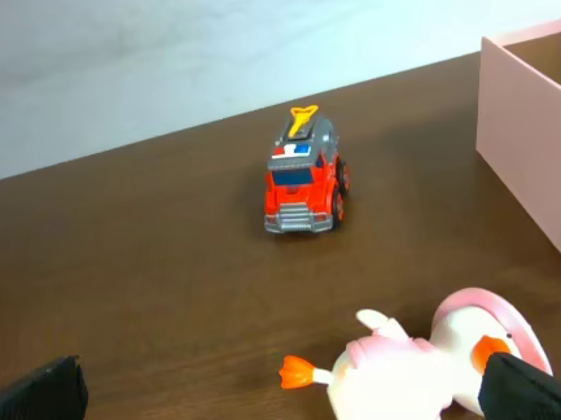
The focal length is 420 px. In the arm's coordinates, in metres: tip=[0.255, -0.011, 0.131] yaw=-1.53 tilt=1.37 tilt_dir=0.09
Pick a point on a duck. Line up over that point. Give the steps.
Duck: pixel (415, 376)
Going straight down, the gripper lands: below the image
Error right in the image ≈ 0.038 m
Error up in the image ≈ 0.054 m
Image right, in the arm's axes = (cos(yaw), sin(yaw)) = (cos(-1.53), sin(-1.53)) = (0.041, -0.999)
Image up, in the arm's axes = (-sin(yaw), cos(yaw)) = (0.999, 0.041)
Move = error right × image right + error up × image up = 0.038 × (0.041, -0.999) + 0.054 × (0.999, 0.041) = (0.056, -0.036) m
Target = tip + move = (0.255, -0.011) + (0.056, -0.036) = (0.311, -0.047) m
Distance to move = √(0.056² + (-0.036)²) = 0.067 m
Lined up before moving (within 0.02 m)? 0.067 ≥ 0.02, so no
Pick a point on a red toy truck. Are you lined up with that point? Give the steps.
Red toy truck: pixel (305, 191)
Going straight down, the gripper lands: below the image
Error right in the image ≈ -0.006 m
Error up in the image ≈ 0.220 m
Image right, in the arm's axes = (cos(yaw), sin(yaw)) = (cos(-1.53), sin(-1.53)) = (0.041, -0.999)
Image up, in the arm's axes = (-sin(yaw), cos(yaw)) = (0.999, 0.041)
Move = error right × image right + error up × image up = -0.006 × (0.041, -0.999) + 0.220 × (0.999, 0.041) = (0.220, 0.015) m
Target = tip + move = (0.255, -0.011) + (0.220, 0.015) = (0.475, 0.004) m
Distance to move = √(0.220² + 0.015²) = 0.221 m
Lined up (within 0.02 m)? 0.221 ≥ 0.02, so no
